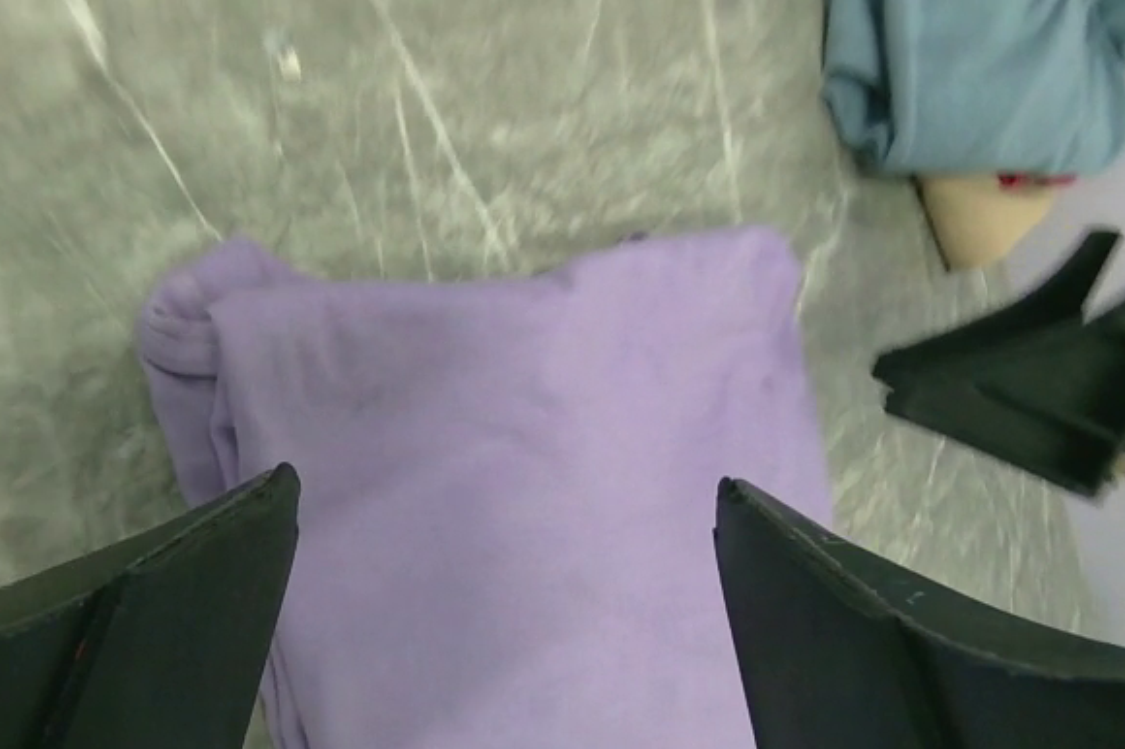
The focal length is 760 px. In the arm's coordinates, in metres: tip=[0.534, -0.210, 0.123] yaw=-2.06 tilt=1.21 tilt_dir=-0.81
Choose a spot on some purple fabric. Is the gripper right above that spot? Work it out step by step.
Purple fabric: pixel (505, 682)
Where the gripper would land: (315, 510)
Error right in the image ≈ 0.066 m
Error up in the image ≈ -0.052 m
Image right, in the arm's axes = (cos(yaw), sin(yaw)) = (cos(-2.06), sin(-2.06)) = (-0.470, -0.883)
Image up, in the arm's axes = (-sin(yaw), cos(yaw)) = (0.883, -0.470)
Move = error right × image right + error up × image up = 0.066 × (-0.470, -0.883) + (-0.052) × (0.883, -0.470) = (-0.077, -0.034) m
Target = tip + move = (0.534, -0.210) + (-0.077, -0.034) = (0.457, -0.244) m
Distance to move = √((-0.077)² + (-0.034)²) = 0.084 m
Lined up (within 0.02 m)? 0.084 ≥ 0.02, so no
